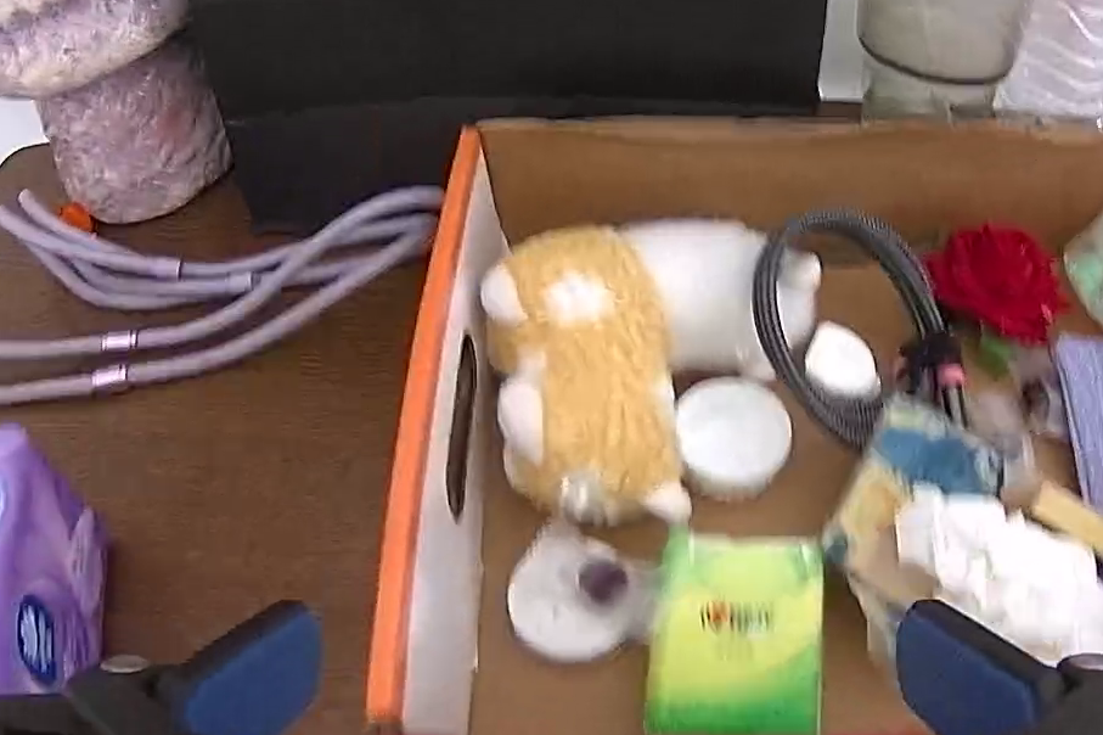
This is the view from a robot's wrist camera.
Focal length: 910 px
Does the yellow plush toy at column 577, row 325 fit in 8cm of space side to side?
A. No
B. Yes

B.

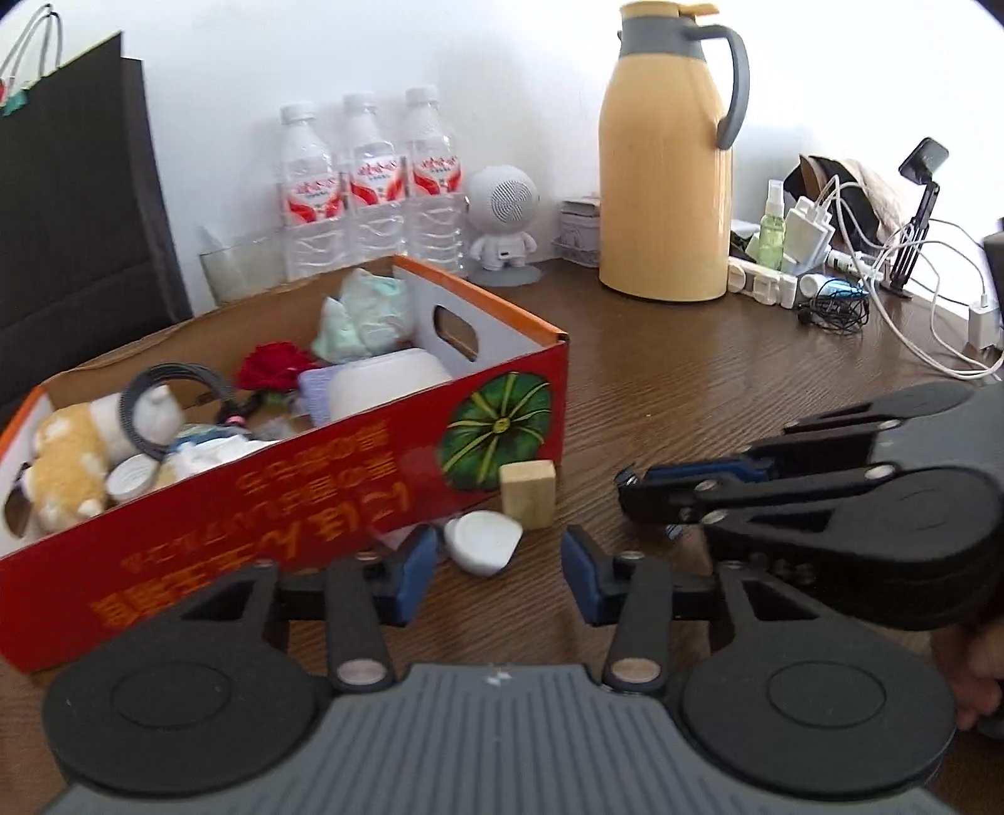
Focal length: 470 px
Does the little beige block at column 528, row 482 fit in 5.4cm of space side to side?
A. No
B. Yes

B.

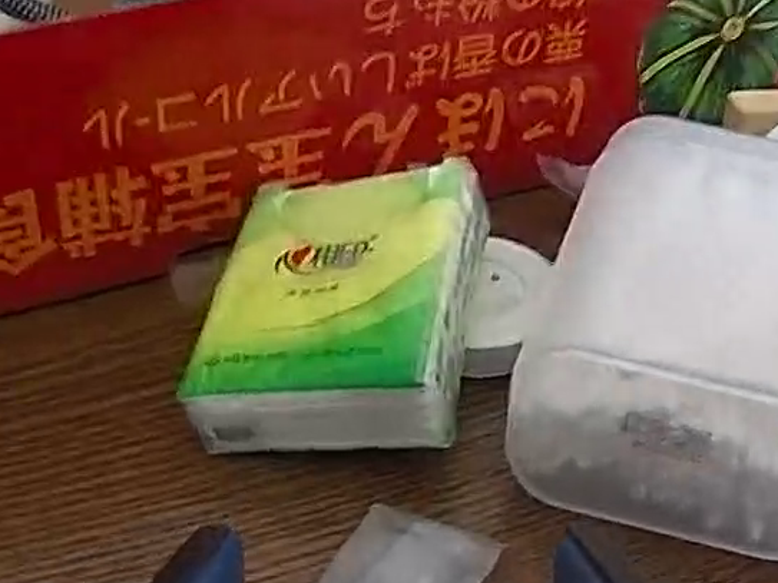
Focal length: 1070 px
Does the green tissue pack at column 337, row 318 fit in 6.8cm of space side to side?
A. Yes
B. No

A.

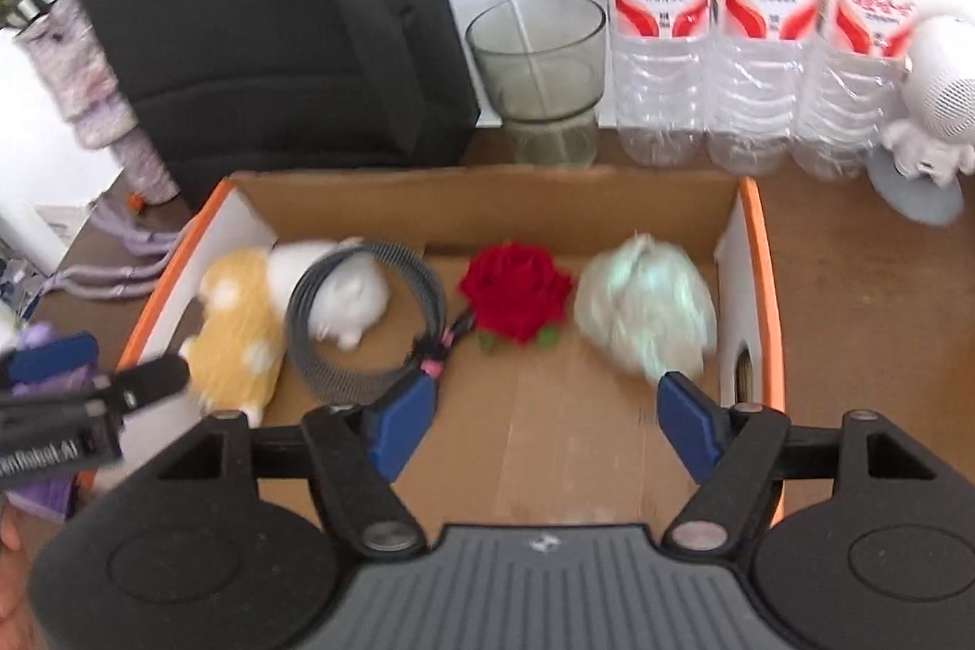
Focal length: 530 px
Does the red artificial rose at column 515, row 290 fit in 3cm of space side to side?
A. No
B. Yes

A.

